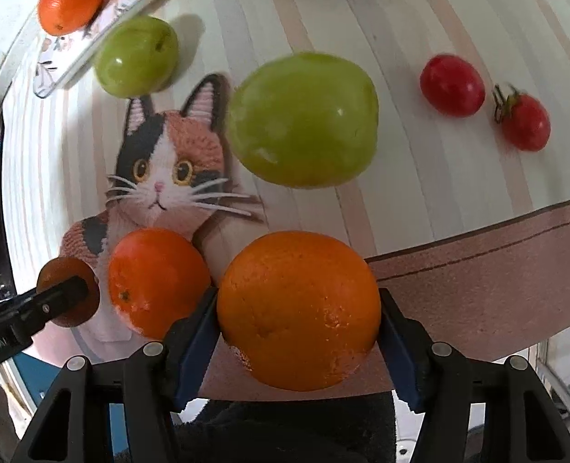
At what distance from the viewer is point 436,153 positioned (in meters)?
0.109

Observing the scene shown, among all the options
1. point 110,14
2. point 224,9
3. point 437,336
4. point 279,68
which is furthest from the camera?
point 110,14

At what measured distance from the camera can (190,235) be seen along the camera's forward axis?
160 mm

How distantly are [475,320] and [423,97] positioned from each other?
0.109 meters

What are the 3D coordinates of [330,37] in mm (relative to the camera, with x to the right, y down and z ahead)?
(23, -99, 118)

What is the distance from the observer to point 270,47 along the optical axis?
131 mm

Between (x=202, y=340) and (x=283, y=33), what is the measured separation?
0.497 feet

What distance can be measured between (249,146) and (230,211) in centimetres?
5.8

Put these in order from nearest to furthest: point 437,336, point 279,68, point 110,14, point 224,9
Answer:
point 279,68, point 437,336, point 224,9, point 110,14

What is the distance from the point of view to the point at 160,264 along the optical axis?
0.409 ft

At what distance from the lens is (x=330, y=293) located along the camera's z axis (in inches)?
3.34

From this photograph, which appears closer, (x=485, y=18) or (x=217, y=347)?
(x=485, y=18)

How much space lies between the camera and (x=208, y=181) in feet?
0.499

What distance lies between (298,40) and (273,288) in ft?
0.409

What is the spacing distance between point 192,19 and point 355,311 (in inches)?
7.93

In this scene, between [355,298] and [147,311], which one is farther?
[147,311]

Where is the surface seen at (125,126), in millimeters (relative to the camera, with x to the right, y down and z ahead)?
(-120, -77, 177)

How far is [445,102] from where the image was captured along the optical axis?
0.091m

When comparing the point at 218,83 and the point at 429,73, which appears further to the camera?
the point at 218,83

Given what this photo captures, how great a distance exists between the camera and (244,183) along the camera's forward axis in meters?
0.144

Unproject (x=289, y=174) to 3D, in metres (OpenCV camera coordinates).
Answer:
(0.001, -0.020, 0.097)

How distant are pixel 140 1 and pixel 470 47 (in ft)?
0.780

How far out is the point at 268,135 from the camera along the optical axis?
0.299 ft
